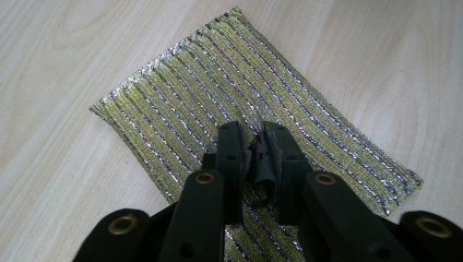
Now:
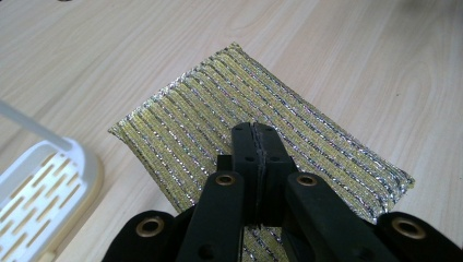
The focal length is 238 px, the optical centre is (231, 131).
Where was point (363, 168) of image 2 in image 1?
moved
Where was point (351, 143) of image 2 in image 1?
moved
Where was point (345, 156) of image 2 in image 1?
moved
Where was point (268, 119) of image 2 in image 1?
moved
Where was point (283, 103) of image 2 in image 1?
moved
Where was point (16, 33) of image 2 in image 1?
out of view
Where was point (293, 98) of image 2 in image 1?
moved
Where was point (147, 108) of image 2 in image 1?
moved
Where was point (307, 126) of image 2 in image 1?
moved
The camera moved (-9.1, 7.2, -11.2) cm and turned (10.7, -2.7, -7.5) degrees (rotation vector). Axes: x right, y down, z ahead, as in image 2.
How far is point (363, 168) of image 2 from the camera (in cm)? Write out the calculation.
Match in image 1: it moved, so can't triangulate
Estimated depth ≈ 11.1 cm
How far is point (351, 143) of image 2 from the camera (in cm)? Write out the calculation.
Match in image 1: it moved, so can't triangulate
Estimated depth ≈ 12.2 cm
